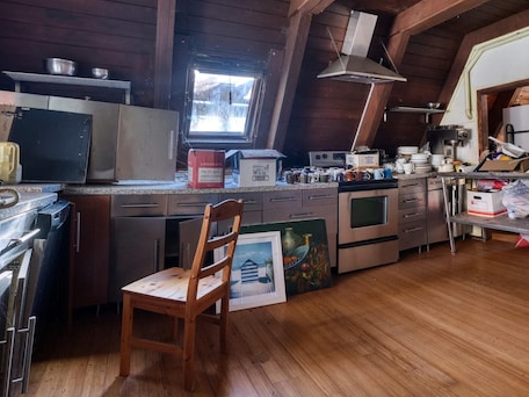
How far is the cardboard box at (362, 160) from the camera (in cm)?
353.1
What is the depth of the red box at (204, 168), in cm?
252.3
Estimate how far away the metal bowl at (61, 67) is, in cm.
235.9
